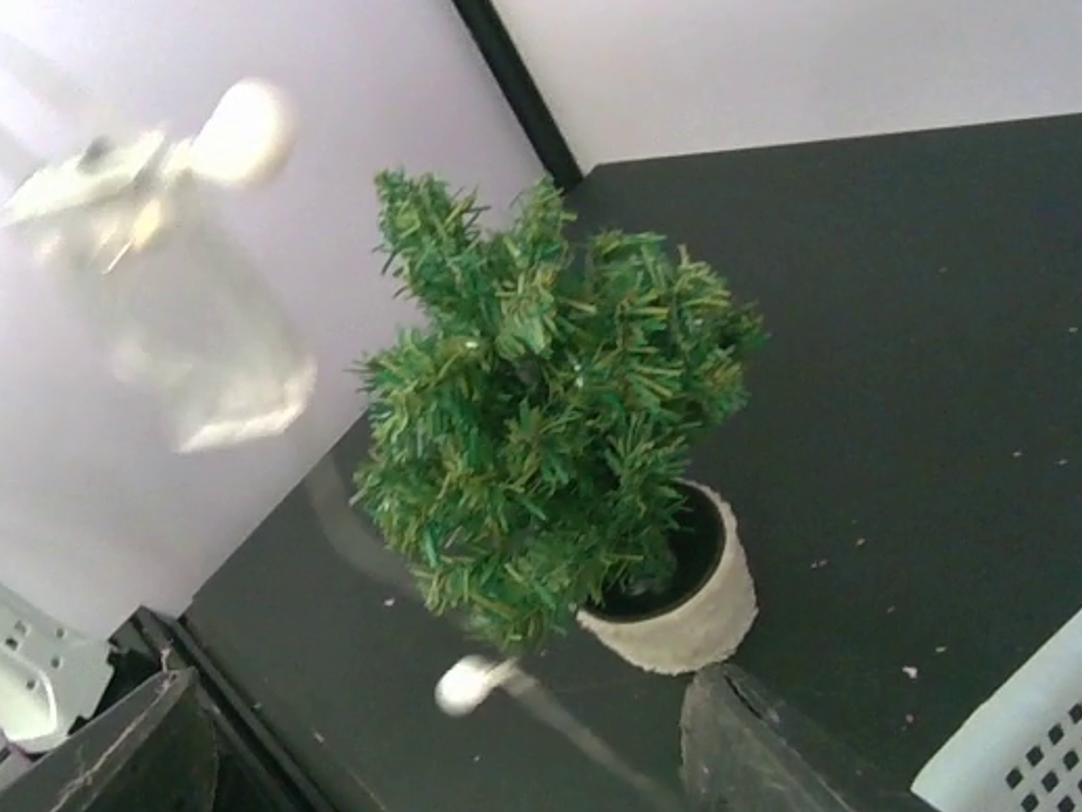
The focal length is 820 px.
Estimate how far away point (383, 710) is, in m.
0.57
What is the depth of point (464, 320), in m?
0.36
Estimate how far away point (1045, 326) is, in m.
0.49
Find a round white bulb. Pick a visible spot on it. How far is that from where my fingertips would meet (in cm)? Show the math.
Where the fingertips would meet: pixel (450, 706), depth: about 9.6 cm
Round white bulb: pixel (468, 681), depth: about 54.9 cm
Ahead = object depth - fingertip depth = 54.9 - 9.6 = 45.3 cm
Right of the fingertips: about 2.6 cm
Down from the fingertips: about 14.1 cm
Distance = sqrt(ahead^2 + right^2 + down^2) = sqrt(45.3^2 + 2.6^2 + 14.1^2) = 47.5 cm
